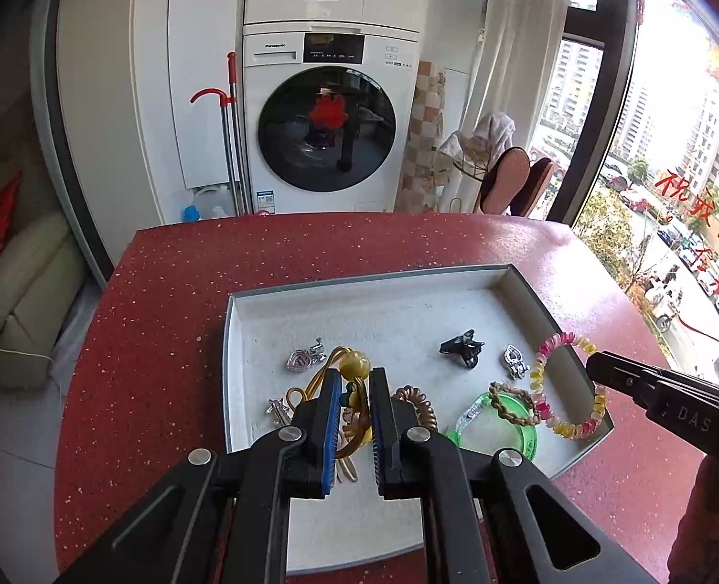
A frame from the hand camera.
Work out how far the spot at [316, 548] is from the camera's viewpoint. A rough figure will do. 132 millimetres
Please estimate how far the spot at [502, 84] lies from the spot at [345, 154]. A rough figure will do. 661 millimetres
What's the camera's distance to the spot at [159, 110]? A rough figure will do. 626 millimetres
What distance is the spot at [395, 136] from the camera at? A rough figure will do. 1020 millimetres
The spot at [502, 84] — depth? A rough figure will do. 778 millimetres
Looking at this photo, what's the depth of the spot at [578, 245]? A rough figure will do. 429 millimetres
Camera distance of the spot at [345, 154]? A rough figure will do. 1020 millimetres
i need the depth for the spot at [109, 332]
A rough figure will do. 224 millimetres
